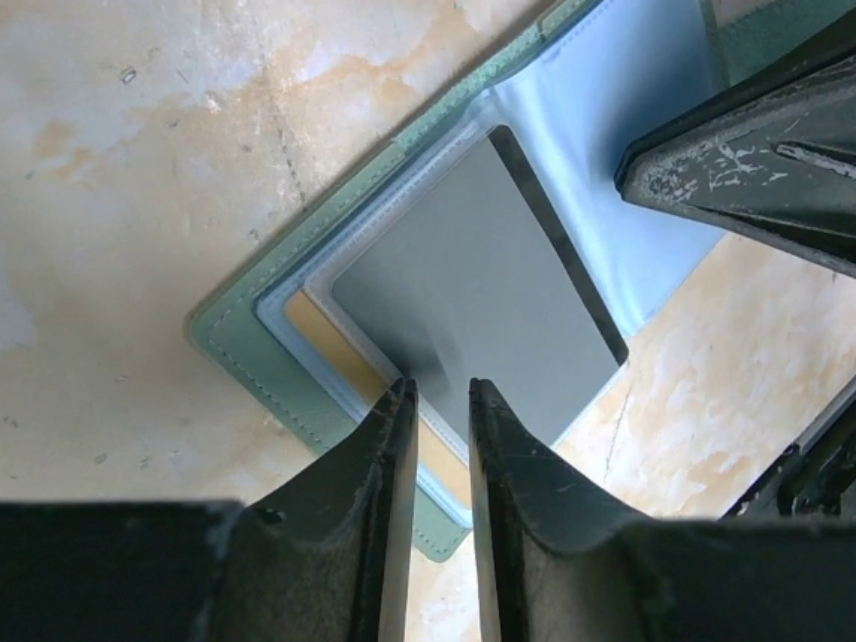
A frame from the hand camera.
The range from the camera to the grey card is 6 inches.
